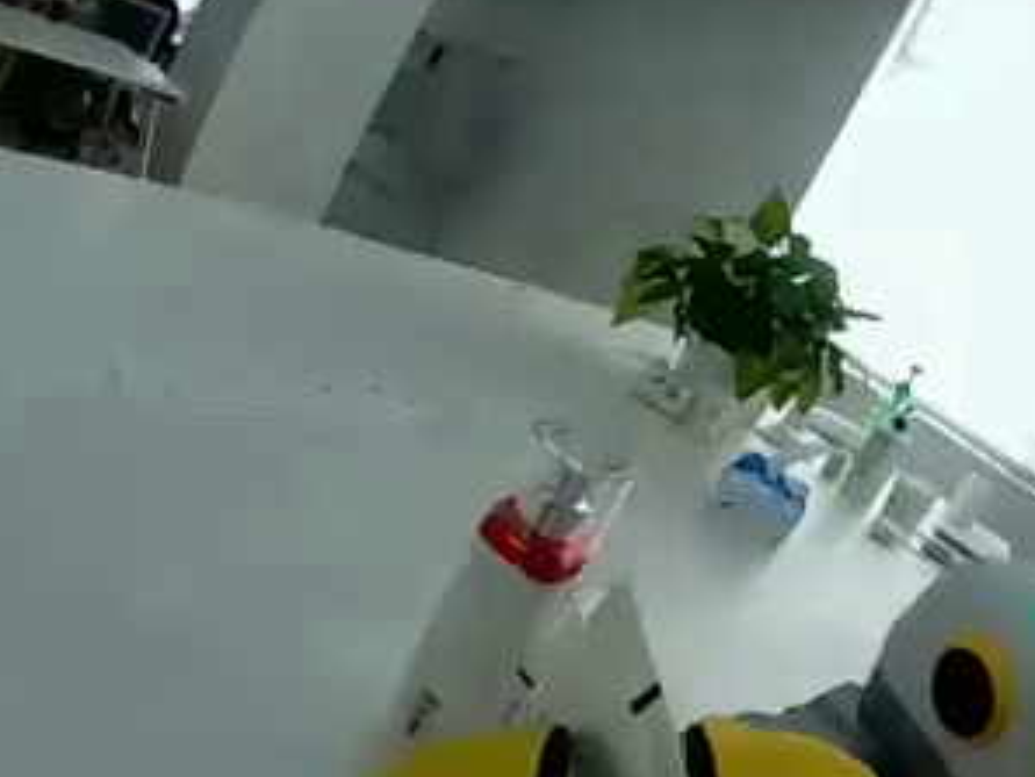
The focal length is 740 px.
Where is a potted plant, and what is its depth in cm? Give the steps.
Position in the image: (747, 290)
Edges: (688, 242), (807, 406)
Apparent span = sqrt((807 - 688)^2 + (406 - 242)^2) = 203 px
Actual span ≈ 32.1 cm
Distance from the camera = focal length * actual span / apparent span = 740 * 32.1 / 203 = 117.0 cm
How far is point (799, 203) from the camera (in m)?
2.482
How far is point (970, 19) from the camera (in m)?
2.206
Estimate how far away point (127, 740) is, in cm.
20.7
